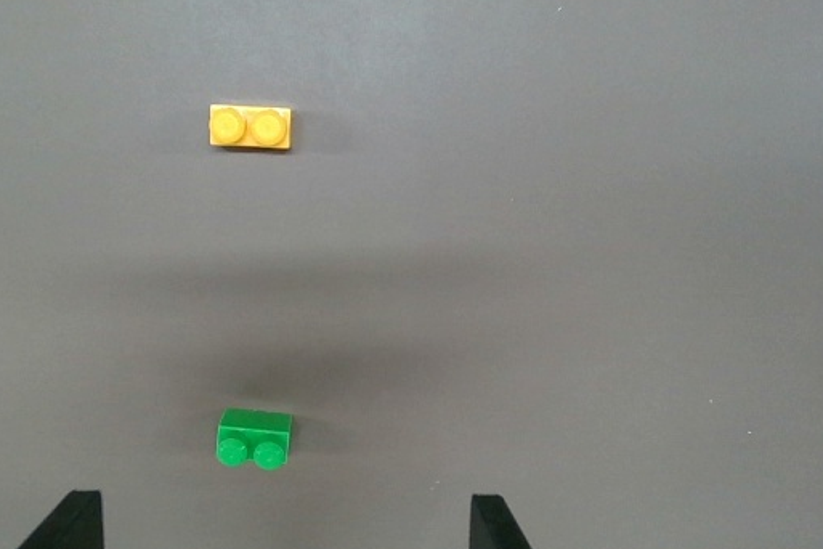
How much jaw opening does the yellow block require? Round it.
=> 3 centimeters
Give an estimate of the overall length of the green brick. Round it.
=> 6 centimeters
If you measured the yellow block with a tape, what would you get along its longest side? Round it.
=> 6 centimeters
